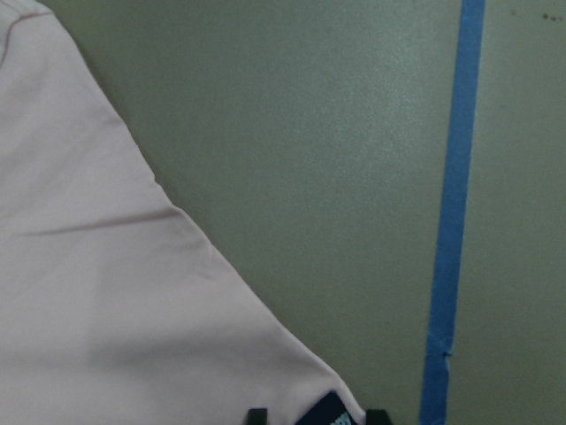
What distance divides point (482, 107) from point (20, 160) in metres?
0.194

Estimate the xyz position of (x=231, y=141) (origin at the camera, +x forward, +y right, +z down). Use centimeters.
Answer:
(17.0, -2.2, -2.9)

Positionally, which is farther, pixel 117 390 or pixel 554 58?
pixel 554 58

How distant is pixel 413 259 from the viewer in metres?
0.162

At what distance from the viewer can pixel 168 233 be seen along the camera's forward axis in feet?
0.538

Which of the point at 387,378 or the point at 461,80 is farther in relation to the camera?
the point at 461,80

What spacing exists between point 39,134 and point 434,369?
0.185 metres

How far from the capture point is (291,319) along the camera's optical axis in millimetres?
158

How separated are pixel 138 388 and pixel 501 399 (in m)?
0.137

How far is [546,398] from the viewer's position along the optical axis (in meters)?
0.154

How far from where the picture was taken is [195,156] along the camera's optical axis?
0.169 m

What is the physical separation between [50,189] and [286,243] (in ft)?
0.324

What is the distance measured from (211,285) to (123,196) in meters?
0.051

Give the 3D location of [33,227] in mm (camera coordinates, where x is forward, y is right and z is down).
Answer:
(164, -101, 7)

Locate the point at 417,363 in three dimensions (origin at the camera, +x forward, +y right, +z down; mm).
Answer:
(156, 51, 58)

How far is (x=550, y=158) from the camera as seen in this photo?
169 mm

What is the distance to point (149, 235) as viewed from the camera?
16.4 cm

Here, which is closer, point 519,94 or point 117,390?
point 117,390

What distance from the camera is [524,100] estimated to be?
174 mm

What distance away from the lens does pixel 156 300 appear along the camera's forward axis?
0.159 metres

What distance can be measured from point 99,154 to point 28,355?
0.271 feet
